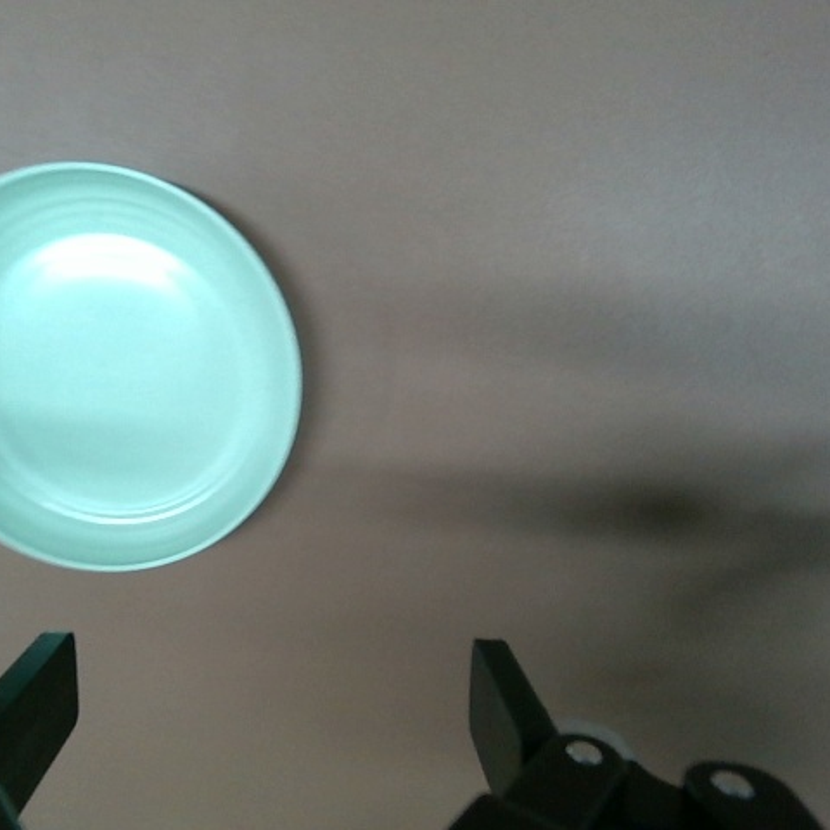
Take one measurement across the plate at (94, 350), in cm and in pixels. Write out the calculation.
Actual size ≈ 19.9 cm
Edges: (92, 165), (92, 569)
Size in the image = 569 − 165 = 404 px
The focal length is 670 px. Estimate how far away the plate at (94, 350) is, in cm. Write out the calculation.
Depth = focal length × actual size / size in the image = 670 × 19.9 / 404 = 33.0 cm
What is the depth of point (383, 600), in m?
0.38
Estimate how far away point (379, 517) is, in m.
0.36
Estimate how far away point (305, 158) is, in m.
0.32
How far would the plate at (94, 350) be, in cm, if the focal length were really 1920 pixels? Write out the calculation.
Depth = focal length × actual size / size in the image = 1920 × 19.9 / 404 = 94.6 cm
